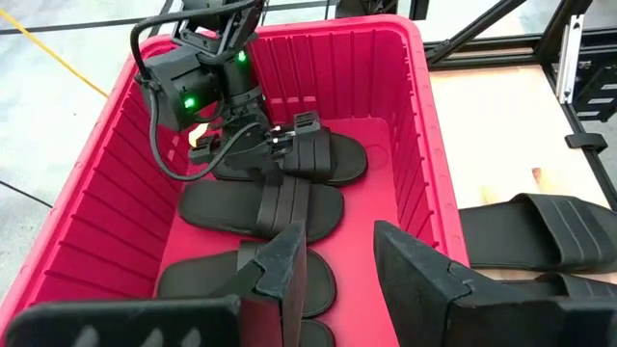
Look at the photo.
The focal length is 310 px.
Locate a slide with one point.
x=203, y=274
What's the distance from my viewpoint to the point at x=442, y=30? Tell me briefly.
72.0 centimetres, roughly.
